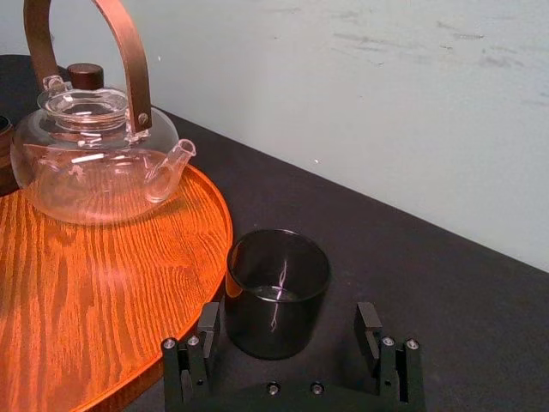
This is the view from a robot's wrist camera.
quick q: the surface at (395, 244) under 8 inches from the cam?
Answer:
No.
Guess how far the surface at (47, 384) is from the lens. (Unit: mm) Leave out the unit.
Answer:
191
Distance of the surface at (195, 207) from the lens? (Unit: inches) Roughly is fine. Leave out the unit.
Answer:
14
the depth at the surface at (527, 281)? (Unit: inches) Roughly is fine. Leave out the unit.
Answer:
13
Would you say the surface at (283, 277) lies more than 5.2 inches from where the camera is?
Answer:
Yes.
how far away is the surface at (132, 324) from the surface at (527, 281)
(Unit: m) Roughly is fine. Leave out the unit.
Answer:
0.35
